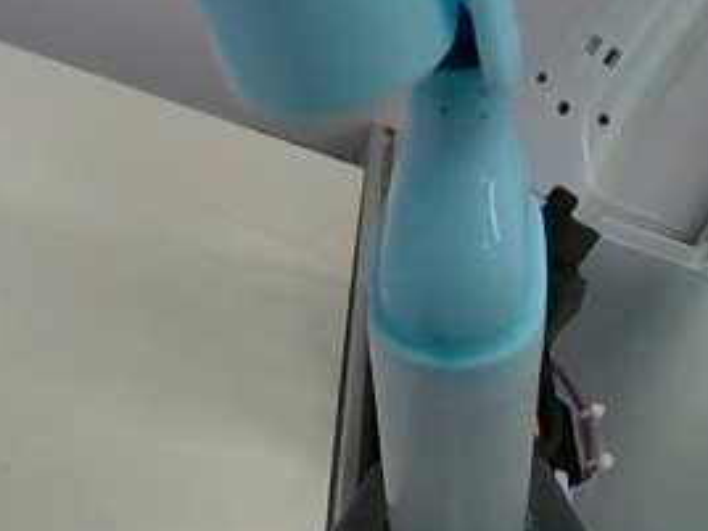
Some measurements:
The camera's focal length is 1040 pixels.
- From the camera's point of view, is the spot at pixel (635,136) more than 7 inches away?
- Yes.
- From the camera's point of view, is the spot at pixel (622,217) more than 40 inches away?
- No.
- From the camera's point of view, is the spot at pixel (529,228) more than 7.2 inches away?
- No.
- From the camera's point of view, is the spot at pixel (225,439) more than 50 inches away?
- No.
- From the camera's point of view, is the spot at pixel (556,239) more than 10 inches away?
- Yes.
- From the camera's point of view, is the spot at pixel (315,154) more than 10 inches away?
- Yes.
